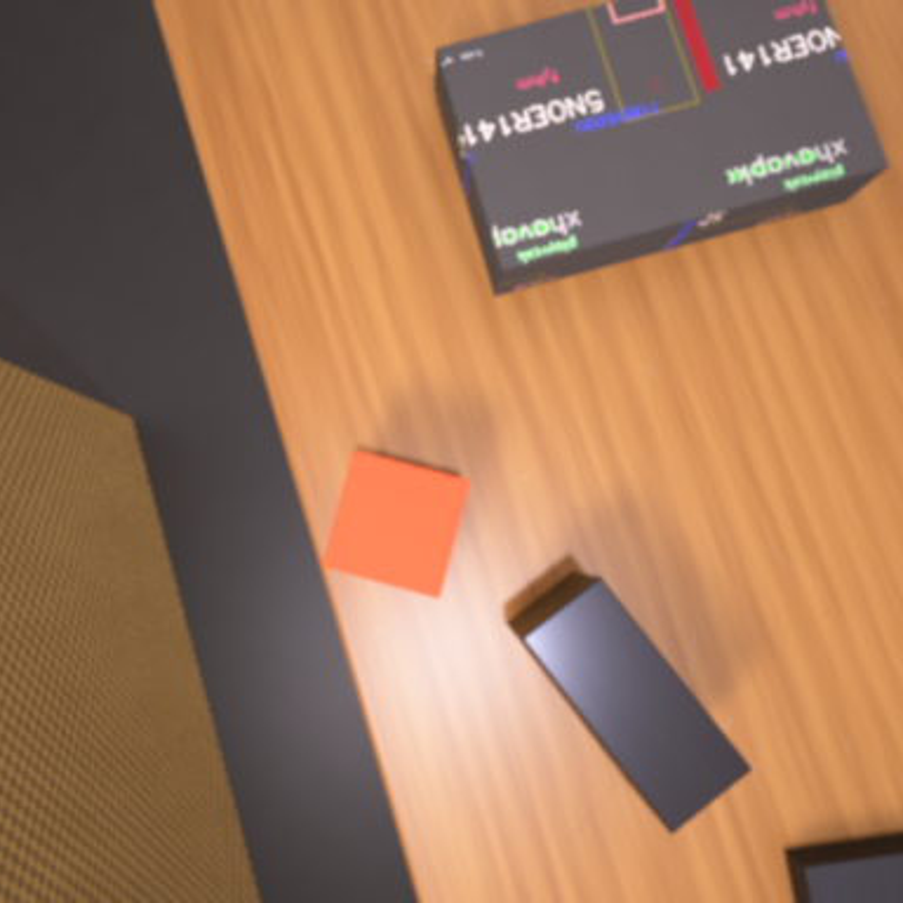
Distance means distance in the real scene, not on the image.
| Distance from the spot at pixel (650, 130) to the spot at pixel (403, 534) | 19.8 centimeters |
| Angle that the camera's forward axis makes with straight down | 8 degrees |
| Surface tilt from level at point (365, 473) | 0 degrees |
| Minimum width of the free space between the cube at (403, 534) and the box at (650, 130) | 8.9 centimeters |
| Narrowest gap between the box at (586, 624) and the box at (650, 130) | 12.7 centimeters |
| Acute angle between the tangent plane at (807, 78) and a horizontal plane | 0 degrees |
